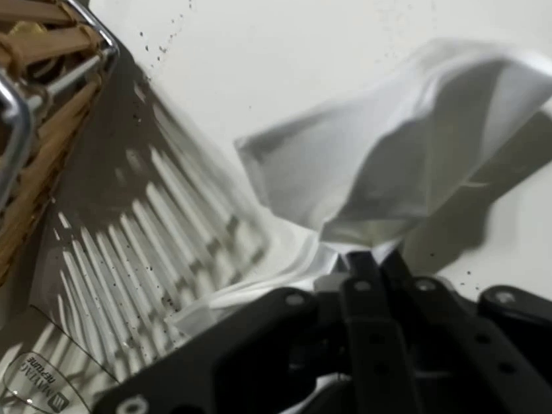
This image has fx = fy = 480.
- nearer of the surface at <99, 356> and the white paper towel located at <417, 141>: white paper towel located at <417, 141>
- the surface at <354, 40> vs the surface at <90, 205> farther: surface at <90, 205>
- d(the surface at <47, 237>, the white paper towel located at <417, 141>) (inches): 9.8
- which farther the surface at <4, 321> or the surface at <47, 237>: surface at <4, 321>
